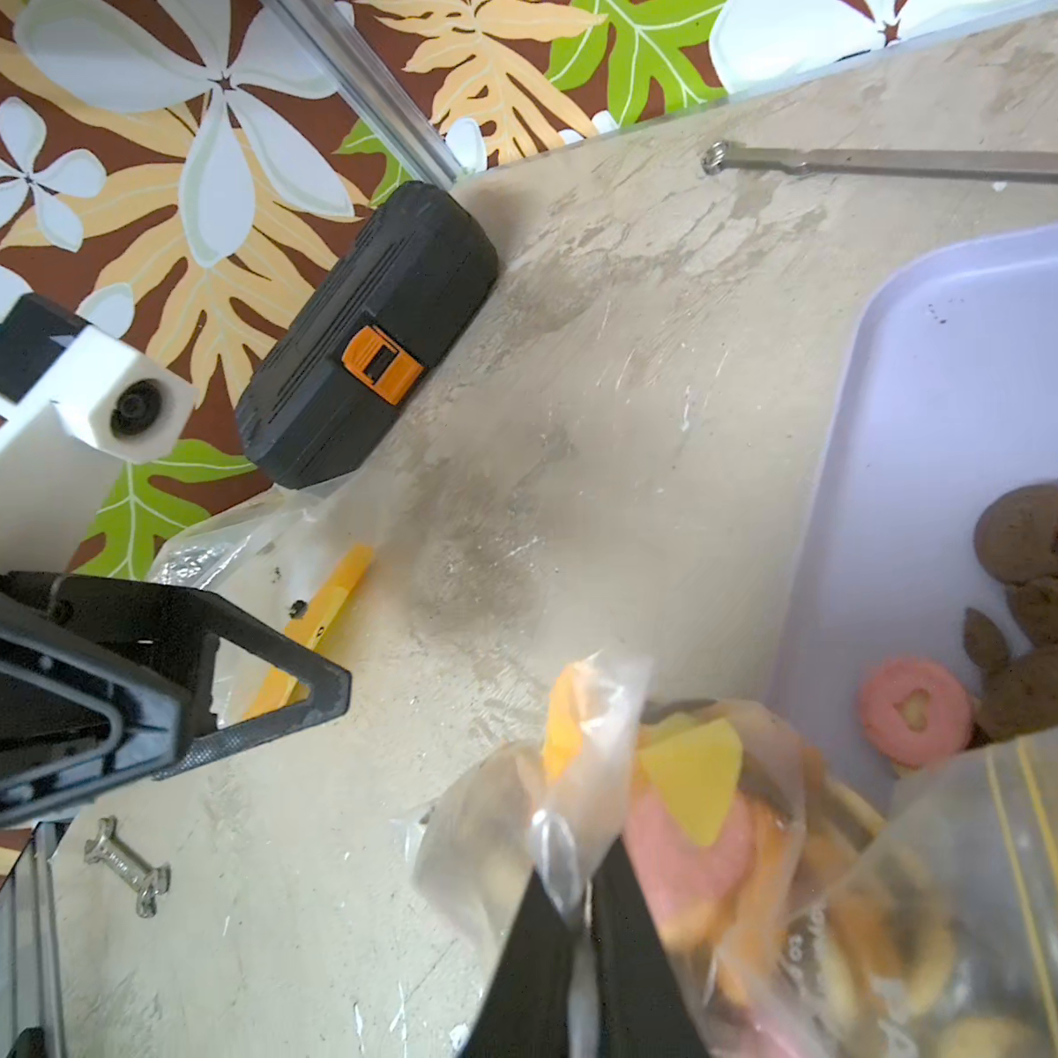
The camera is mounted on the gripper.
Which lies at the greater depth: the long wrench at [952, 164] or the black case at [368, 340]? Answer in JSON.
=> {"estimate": "black case"}
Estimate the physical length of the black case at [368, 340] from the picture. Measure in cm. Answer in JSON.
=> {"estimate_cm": 23.5}
